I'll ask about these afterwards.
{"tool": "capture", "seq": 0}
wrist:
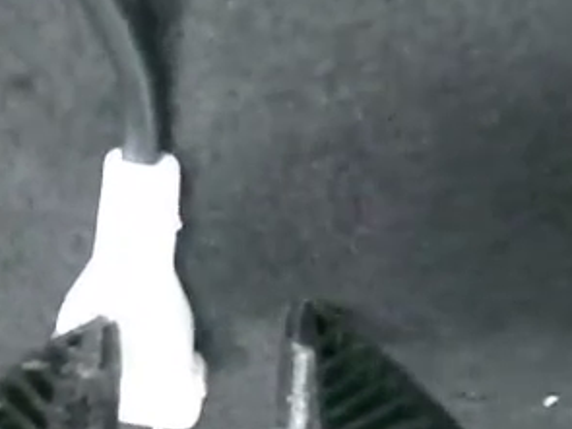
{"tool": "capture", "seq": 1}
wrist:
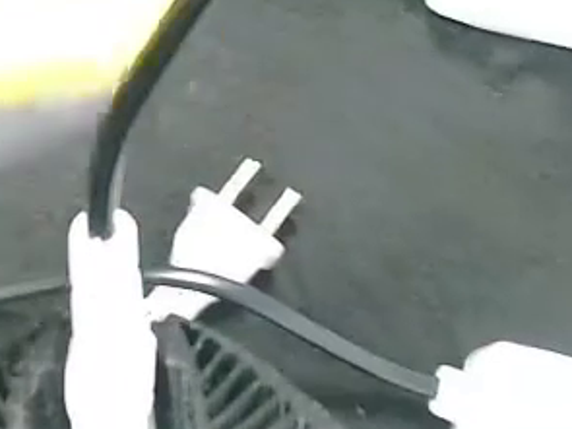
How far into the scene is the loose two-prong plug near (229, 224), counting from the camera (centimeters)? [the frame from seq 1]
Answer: 20.8 cm
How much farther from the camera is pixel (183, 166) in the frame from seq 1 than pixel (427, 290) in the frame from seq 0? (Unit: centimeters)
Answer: 10.5 cm
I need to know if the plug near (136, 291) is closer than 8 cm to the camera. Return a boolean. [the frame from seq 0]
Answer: False
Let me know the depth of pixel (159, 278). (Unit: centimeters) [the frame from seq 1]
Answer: 19.7 cm
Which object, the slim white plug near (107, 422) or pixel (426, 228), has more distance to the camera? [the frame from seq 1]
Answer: Pixel (426, 228)
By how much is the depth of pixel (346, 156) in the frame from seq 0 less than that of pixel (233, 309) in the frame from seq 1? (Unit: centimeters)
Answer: 10.6 cm
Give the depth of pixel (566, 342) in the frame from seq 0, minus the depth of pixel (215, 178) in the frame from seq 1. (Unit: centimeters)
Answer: -10.0 cm
